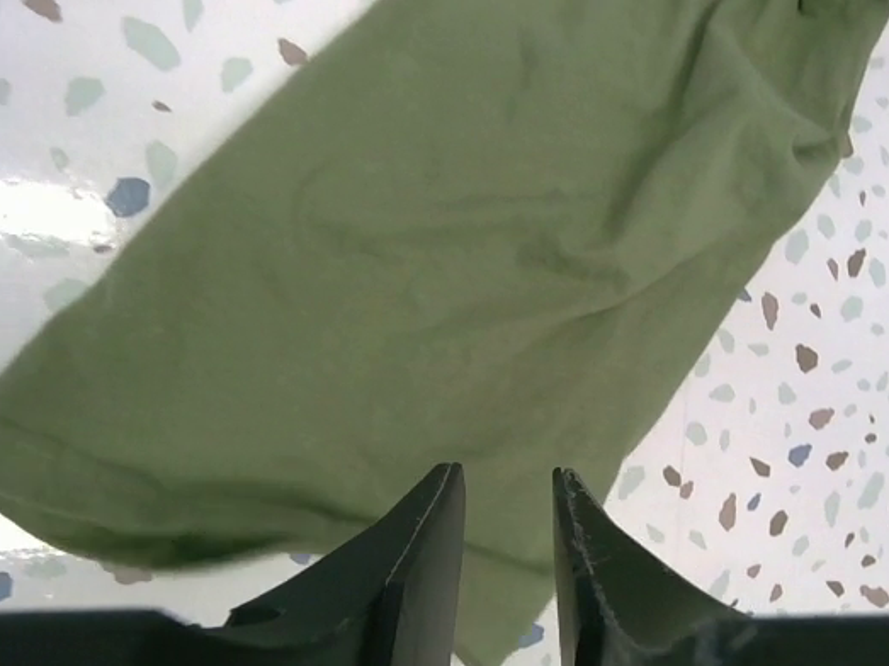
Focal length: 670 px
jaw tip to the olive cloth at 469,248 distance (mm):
165
